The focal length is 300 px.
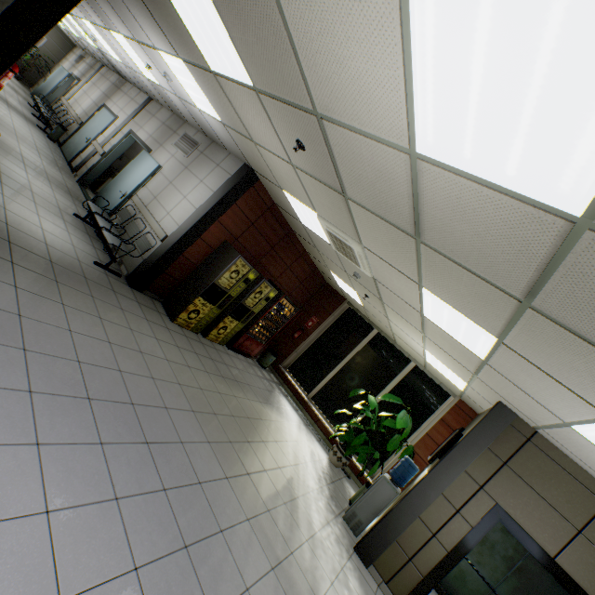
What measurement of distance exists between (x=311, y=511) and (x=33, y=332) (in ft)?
14.4

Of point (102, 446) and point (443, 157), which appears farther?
point (102, 446)

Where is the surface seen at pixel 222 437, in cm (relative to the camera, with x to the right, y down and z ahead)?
(-105, 197, 419)

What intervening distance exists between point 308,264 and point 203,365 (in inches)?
175

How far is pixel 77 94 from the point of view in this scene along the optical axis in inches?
476

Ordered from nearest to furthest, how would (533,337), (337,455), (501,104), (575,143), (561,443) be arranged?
(575,143) < (501,104) < (533,337) < (561,443) < (337,455)

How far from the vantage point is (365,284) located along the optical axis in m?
5.85

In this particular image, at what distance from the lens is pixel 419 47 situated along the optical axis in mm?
1374

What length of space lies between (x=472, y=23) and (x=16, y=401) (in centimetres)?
357

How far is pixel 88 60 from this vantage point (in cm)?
1353

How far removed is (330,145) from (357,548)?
5693mm

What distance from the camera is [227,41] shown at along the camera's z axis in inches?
107

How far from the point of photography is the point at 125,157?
9492 mm

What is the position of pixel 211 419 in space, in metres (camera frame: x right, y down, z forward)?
(-1.25, 1.77, 4.32)

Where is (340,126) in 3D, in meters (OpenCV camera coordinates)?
(0.34, -1.36, 2.37)

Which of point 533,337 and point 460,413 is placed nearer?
point 533,337

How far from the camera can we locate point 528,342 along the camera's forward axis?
2652 millimetres

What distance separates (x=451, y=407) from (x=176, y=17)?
340 inches

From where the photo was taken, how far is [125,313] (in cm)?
476

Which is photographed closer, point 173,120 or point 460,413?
point 460,413

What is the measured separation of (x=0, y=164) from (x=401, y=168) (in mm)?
7110

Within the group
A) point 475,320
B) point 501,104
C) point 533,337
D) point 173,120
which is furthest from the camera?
point 173,120

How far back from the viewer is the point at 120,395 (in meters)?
3.22
